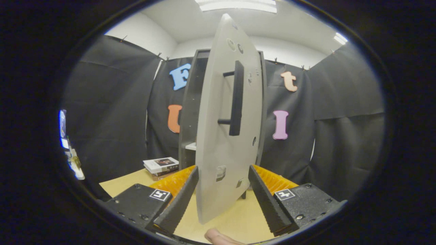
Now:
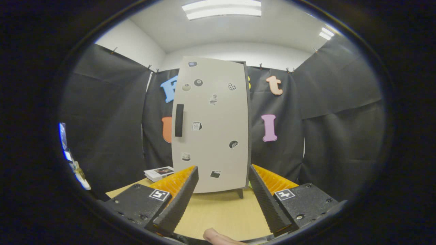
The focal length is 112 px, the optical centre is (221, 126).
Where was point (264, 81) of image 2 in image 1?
[279, 75]
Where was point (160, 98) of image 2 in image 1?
[168, 85]
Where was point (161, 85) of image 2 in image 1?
[170, 72]
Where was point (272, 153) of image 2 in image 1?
[280, 152]
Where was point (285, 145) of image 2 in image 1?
[295, 145]
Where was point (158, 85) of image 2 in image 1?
[167, 73]
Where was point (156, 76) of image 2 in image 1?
[165, 63]
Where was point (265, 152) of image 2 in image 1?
[273, 151]
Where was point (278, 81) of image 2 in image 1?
[293, 78]
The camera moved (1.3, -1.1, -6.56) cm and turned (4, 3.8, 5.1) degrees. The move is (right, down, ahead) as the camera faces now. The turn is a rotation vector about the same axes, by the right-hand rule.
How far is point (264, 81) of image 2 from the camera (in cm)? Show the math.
Same point in image 1: (279, 75)
Lens distortion: too large to triangulate
Depth ≈ 116.1 cm
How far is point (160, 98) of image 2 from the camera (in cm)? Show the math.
Same point in image 1: (168, 85)
Lens distortion: too large to triangulate
Depth ≈ 109.9 cm
